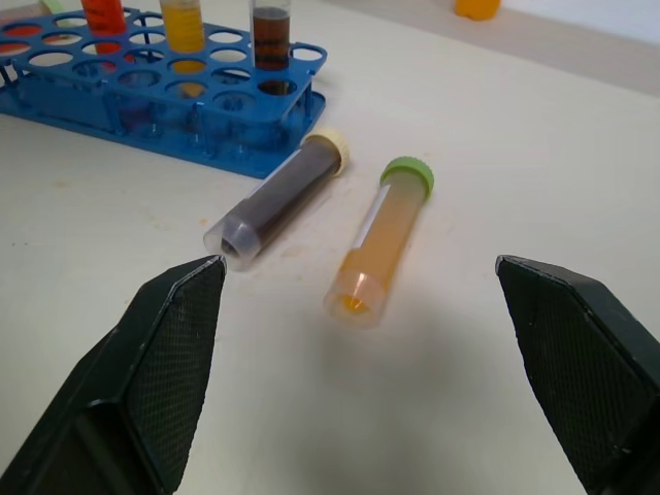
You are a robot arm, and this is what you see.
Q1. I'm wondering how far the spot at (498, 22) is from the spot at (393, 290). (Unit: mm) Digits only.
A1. 542

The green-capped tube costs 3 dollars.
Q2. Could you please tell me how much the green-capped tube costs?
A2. 3 dollars.

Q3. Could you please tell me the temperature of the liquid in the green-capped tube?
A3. Sorry, I can't tell from the photo.

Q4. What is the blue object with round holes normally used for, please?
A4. Holding tubes upright.

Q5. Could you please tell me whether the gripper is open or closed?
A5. The gripper is open.

